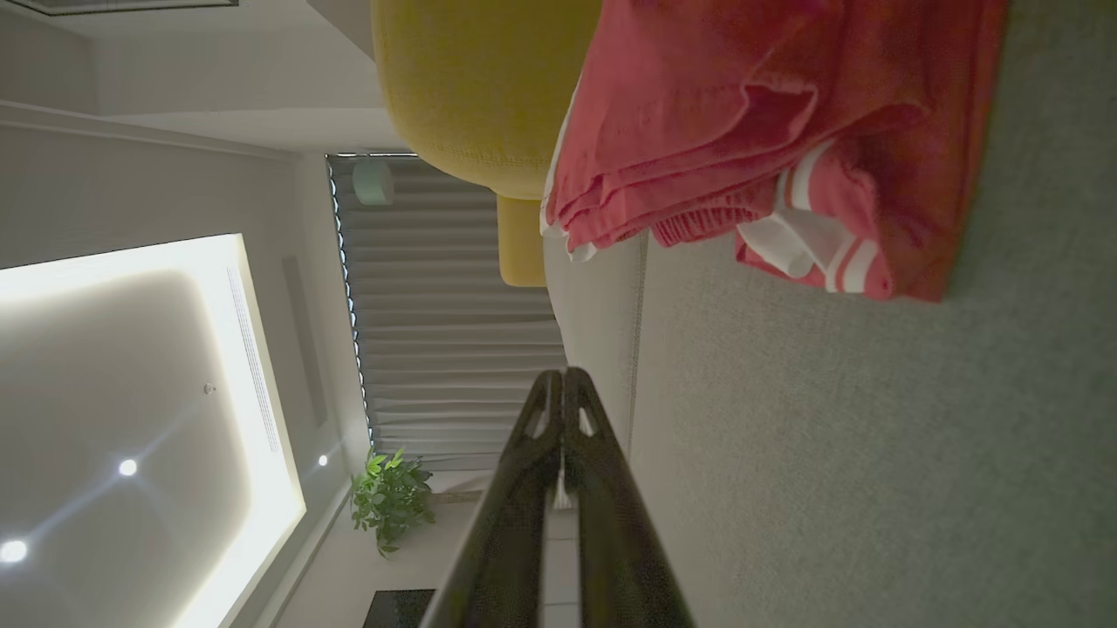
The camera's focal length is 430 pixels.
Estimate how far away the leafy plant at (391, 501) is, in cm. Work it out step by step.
Actual size ~ 73.9 cm
Endpoints: (389, 460), (394, 551)
Size in the image = sqrt((394 - 389)**2 + (551 - 460)**2) = 91 px
Distance from the camera = focal length * actual size / size in the image = 430 * 73.9 / 91 = 349.2 cm
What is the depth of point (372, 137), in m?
2.505
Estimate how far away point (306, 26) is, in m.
1.554
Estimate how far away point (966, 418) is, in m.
0.114
